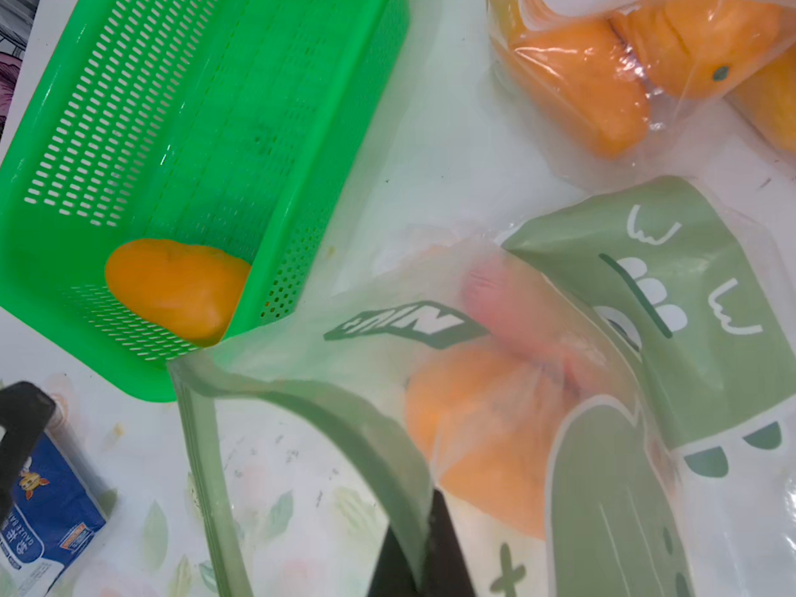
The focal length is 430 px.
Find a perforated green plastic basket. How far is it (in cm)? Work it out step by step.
Pixel: (33, 180)
Endpoints: (61, 36), (351, 165)
Span in the image = sqrt((351 - 61)**2 + (165 - 36)**2) = 317 px
True span ~ 24.6 cm
Depth = focal length * true span / span in the image = 430 * 24.6 / 317 = 33.4 cm
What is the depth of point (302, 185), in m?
0.267
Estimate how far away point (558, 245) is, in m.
0.255
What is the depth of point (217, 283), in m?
0.296
